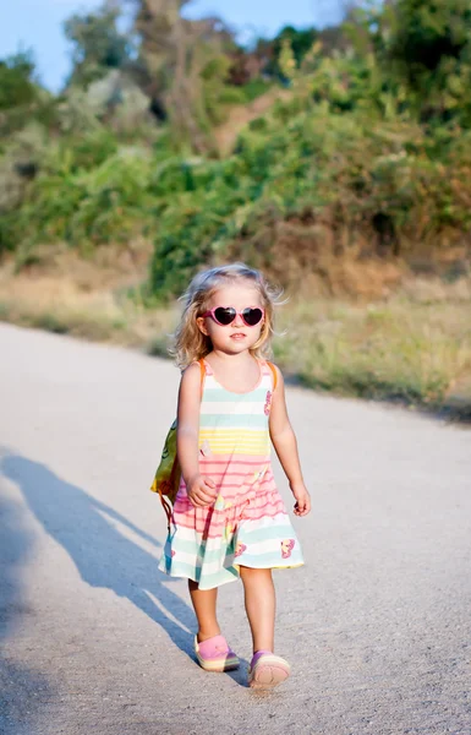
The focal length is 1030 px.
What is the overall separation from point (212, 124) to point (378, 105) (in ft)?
59.2

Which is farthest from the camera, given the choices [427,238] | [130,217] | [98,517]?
[130,217]

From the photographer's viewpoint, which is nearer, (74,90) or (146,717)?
(146,717)

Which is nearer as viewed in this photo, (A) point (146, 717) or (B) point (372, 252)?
(A) point (146, 717)

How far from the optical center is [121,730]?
9.85 ft

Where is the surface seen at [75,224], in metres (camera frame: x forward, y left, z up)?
(26.64, 4.16, 3.70)

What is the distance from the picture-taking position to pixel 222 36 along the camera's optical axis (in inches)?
1452

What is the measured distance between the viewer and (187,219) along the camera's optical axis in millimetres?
19109

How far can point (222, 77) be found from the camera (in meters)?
34.9

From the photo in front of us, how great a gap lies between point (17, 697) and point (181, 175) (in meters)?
21.0

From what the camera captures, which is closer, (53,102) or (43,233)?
(43,233)

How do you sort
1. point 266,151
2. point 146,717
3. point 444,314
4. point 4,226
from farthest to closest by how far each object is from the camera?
point 4,226, point 266,151, point 444,314, point 146,717

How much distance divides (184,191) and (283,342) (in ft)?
39.5

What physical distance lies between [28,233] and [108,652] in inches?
1056

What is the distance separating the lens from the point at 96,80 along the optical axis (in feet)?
121

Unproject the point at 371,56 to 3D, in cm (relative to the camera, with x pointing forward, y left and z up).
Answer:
(1659, -220, 502)

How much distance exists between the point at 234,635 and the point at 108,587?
0.85m

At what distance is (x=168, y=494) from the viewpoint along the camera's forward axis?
3.62 meters

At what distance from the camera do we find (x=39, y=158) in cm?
3083

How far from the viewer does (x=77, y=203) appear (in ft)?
89.8

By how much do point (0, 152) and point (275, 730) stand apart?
3310cm

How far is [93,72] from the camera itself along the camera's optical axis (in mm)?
37062

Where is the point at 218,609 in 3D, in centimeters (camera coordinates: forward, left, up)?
(422, 7, -99)
